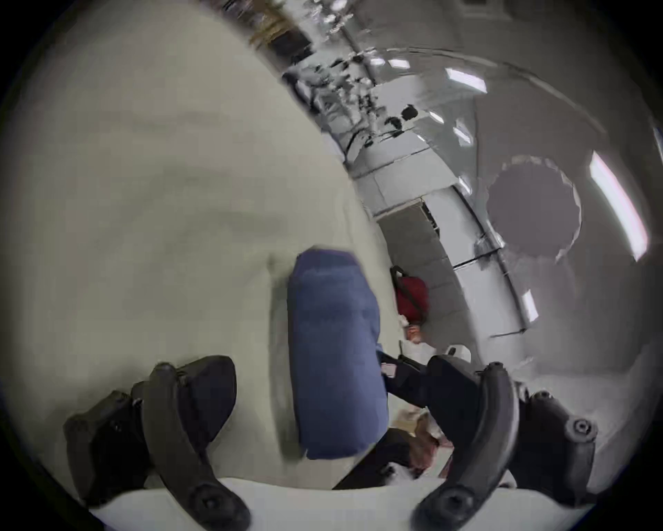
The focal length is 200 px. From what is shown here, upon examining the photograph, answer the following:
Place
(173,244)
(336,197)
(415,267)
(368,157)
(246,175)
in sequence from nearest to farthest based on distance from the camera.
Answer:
(173,244), (246,175), (336,197), (415,267), (368,157)

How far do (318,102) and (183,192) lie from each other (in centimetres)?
498.4

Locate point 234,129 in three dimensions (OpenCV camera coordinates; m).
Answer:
(-0.121, -0.171, 0.186)

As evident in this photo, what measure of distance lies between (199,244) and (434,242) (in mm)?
1212

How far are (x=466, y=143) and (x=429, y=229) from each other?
26.967 feet

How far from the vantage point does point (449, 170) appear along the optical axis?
251.0 centimetres

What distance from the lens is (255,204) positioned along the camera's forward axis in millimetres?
180

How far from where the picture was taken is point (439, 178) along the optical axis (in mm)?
2553

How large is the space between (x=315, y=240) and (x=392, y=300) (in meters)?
0.629

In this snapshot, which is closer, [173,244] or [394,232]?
[173,244]

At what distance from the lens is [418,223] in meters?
1.199

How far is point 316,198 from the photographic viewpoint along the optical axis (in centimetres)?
36.3

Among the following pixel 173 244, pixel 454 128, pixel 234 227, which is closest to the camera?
pixel 173 244

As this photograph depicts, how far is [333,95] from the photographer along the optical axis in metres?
3.337

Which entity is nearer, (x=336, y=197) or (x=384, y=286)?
(x=336, y=197)

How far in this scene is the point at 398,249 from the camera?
1.181m

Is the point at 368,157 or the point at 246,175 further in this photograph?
the point at 368,157

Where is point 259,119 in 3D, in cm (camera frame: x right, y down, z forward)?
(-12.5, -25.5, 26.4)

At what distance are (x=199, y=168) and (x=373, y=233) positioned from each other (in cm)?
86.7

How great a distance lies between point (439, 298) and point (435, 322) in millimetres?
129

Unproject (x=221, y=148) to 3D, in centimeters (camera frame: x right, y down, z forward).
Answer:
(-11.2, -12.0, 15.6)

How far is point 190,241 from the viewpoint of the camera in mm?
101

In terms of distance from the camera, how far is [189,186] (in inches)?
4.31
